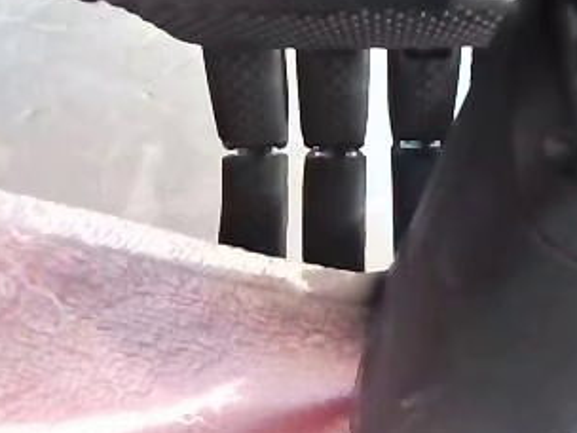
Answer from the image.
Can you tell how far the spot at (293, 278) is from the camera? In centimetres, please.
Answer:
11.2
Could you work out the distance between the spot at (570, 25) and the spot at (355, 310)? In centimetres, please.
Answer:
7.4
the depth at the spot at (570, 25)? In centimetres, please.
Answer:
4.5
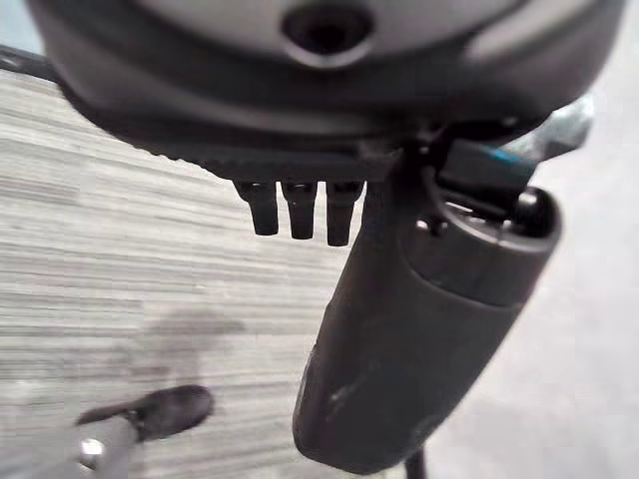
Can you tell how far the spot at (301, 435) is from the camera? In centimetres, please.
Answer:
9.1
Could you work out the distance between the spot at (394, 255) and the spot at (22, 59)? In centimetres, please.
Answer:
81.2
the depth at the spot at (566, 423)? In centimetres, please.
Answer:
46.0
